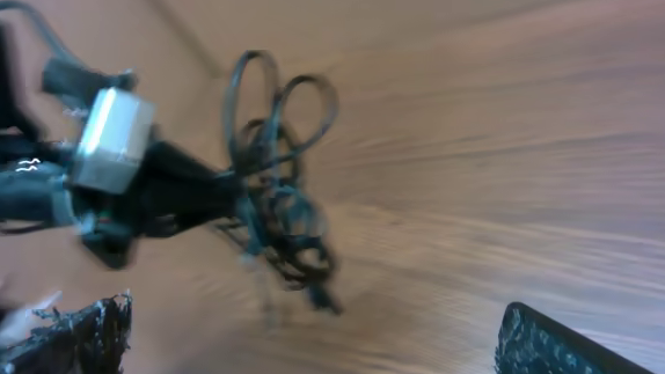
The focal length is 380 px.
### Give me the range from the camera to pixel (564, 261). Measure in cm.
35 cm

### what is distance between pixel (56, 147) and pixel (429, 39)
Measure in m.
0.59 m

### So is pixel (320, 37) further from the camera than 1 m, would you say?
nope

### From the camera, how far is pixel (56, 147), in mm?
231 mm

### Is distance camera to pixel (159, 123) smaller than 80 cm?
nope

